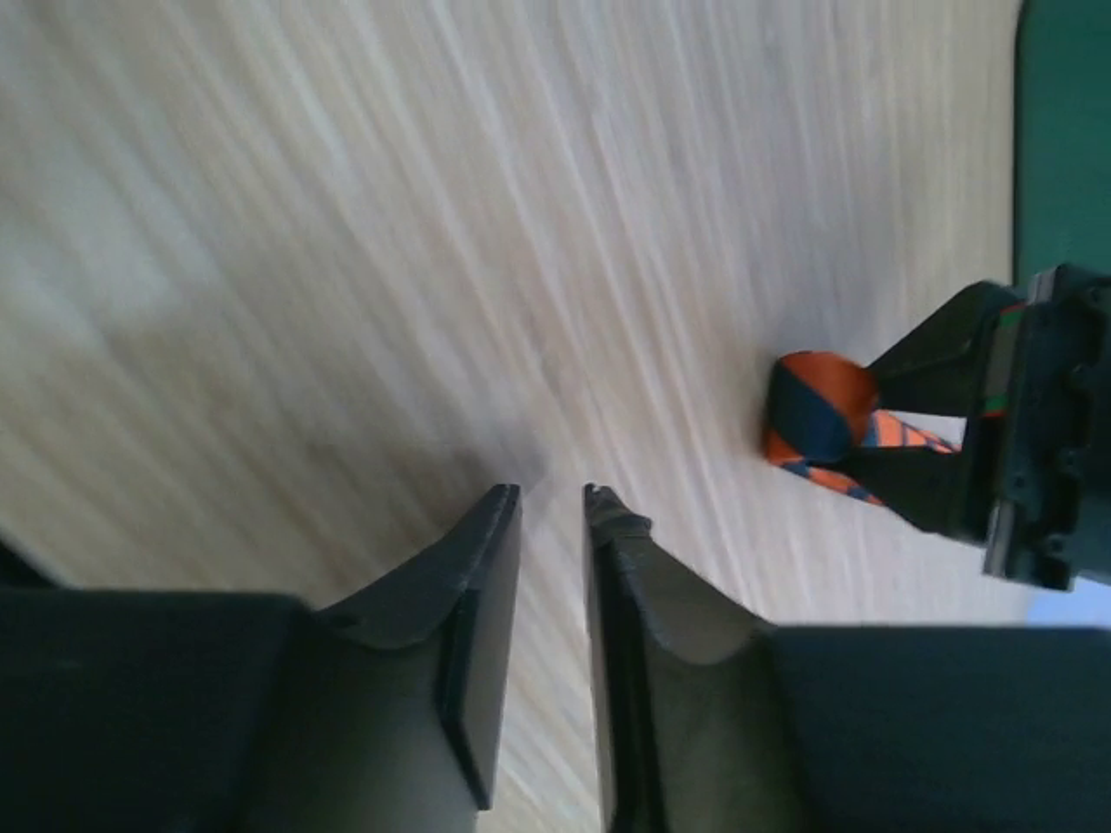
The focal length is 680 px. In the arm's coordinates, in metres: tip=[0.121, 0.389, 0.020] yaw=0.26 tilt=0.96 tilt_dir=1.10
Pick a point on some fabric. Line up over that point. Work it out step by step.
Fabric: pixel (823, 398)
Where the gripper would land: (520, 488)
Offset right in the image ≈ 0.104 m
Offset up in the image ≈ 0.011 m
Image right, in the arm's axes = (cos(yaw), sin(yaw)) = (cos(0.26), sin(0.26)) = (0.966, 0.257)
Image up, in the arm's axes = (-sin(yaw), cos(yaw)) = (-0.257, 0.966)
Move = offset right · image right + offset up · image up = 0.104 · (0.966, 0.257) + 0.011 · (-0.257, 0.966) = (0.098, 0.037) m
New position = tip + move = (0.121, 0.389) + (0.098, 0.037) = (0.219, 0.426) m
Length of the move = √(0.098² + 0.037²) = 0.105 m
Lined up to begin with (within 0.02 m)? 0.105 ≥ 0.02, so no
